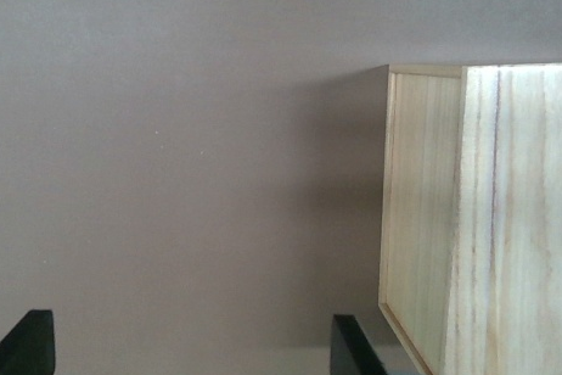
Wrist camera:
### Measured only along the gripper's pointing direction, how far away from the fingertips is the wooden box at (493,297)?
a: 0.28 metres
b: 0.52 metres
a

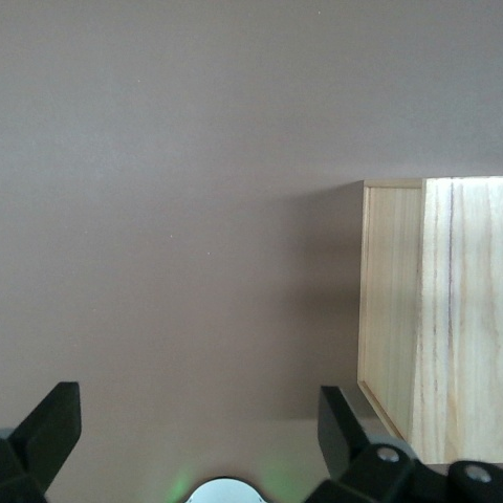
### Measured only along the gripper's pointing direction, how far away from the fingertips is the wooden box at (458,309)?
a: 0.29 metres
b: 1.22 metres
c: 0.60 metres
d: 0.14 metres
a

